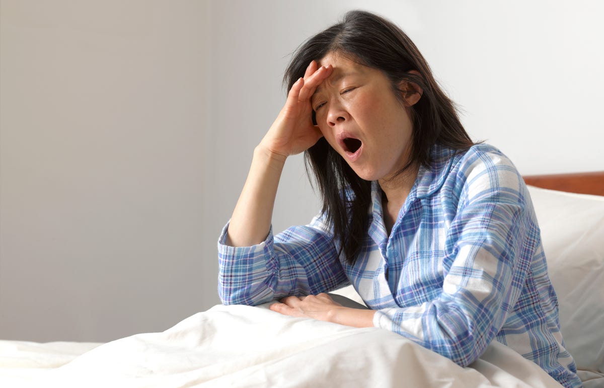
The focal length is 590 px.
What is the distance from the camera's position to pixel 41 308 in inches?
99.0

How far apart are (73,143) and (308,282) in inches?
65.4

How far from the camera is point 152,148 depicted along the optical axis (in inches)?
110

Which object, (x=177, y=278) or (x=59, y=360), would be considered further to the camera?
(x=177, y=278)

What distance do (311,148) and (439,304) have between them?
0.58m

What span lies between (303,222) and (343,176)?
1.16 meters

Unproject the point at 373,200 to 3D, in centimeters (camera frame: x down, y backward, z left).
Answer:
(1, -126, -15)

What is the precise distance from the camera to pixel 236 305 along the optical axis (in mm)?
1086

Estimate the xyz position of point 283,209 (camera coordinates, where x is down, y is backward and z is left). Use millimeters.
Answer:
(66, -2582, 83)

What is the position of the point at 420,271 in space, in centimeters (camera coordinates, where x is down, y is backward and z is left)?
(14, -108, -22)

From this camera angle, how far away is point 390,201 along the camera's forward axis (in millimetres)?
1240

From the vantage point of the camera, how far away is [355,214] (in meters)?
1.27

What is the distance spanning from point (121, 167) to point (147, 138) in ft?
0.61

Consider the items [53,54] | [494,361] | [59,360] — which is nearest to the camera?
[494,361]

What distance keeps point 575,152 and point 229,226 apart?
0.96 m

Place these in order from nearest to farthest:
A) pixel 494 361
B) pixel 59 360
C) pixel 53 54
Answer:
1. pixel 494 361
2. pixel 59 360
3. pixel 53 54

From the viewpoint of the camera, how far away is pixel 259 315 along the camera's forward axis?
38.5 inches

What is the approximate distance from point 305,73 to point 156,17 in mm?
1832

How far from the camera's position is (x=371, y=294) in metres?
1.18

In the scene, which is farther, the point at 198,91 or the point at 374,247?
the point at 198,91

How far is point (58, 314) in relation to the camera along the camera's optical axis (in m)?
2.56

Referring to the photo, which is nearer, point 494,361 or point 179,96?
point 494,361

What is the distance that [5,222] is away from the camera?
2.44 meters
